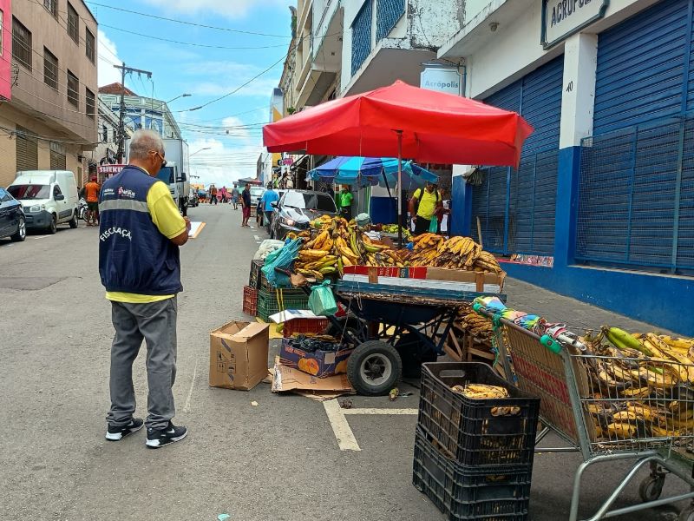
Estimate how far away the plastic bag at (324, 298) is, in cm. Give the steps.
Edge pixels: (326, 279), (326, 316)
Real size ≈ 31.4 cm
Size in pixels = 316 − 279 = 37 px
Focal length ≈ 560 px
Distance = focal length × real size ÷ size in pixels = 560 × 31.4 ÷ 37 = 475.2 cm
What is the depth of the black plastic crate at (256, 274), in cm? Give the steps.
Edge pixels: (258, 259), (255, 289)
Real size ≈ 41.1 cm
Size in pixels = √((258 − 255)² + (289 − 259)²) = 30 px
Distance = focal length × real size ÷ size in pixels = 560 × 41.1 ÷ 30 = 767.2 cm
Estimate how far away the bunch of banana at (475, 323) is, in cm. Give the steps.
Edge pixels: (459, 313), (492, 334)
Real size ≈ 41.4 cm
Size in pixels = √((492 − 459)² + (334 − 313)²) = 39 px
Distance = focal length × real size ÷ size in pixels = 560 × 41.4 ÷ 39 = 594.5 cm
